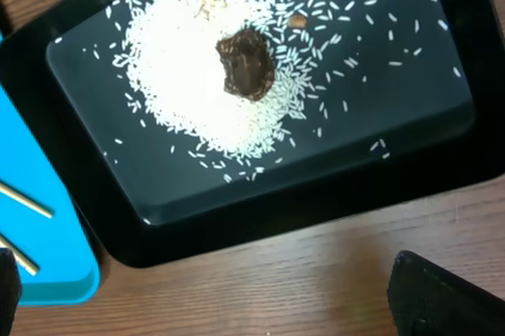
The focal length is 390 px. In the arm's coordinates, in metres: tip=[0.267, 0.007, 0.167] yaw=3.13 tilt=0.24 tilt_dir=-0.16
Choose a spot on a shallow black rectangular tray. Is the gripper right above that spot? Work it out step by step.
Shallow black rectangular tray: pixel (420, 143)
Where the gripper would land: (266, 89)
Gap right in the picture ≈ 0.097 m
Gap up in the picture ≈ -0.033 m
Picture right, in the arm's axes = (cos(yaw), sin(yaw)) = (cos(3.13), sin(3.13)) = (-1.000, 0.012)
Picture up, in the arm's axes = (-sin(yaw), cos(yaw)) = (-0.012, -1.000)
Move = gap right * picture right + gap up * picture up = 0.097 * (-1.000, 0.012) + (-0.033) * (-0.012, -1.000) = (-0.097, 0.034) m
Target = tip + move = (0.267, 0.007) + (-0.097, 0.034) = (0.170, 0.041) m
Distance to move = sqrt((-0.097)^2 + 0.034^2) = 0.103 m
Lined up (within 0.02 m)? 0.103 >= 0.02, so no
